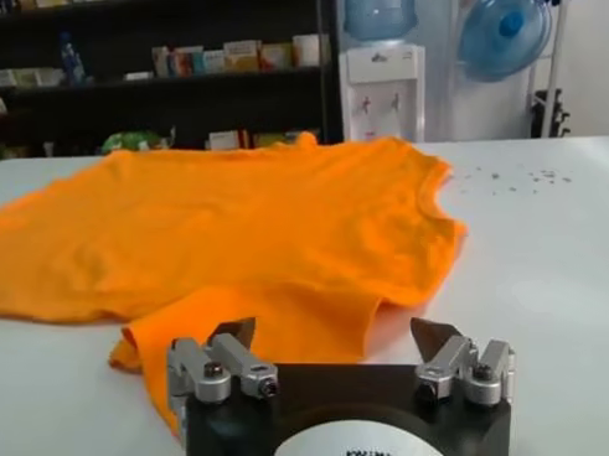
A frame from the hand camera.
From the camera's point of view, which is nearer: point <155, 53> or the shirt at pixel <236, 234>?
The shirt at pixel <236, 234>.
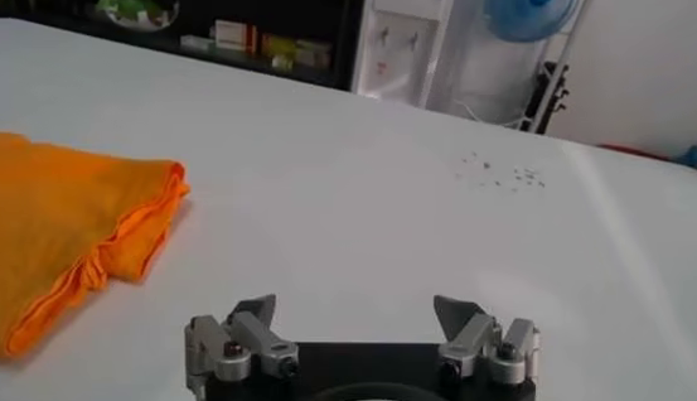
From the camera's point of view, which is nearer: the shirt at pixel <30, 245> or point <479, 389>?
Point <479, 389>.
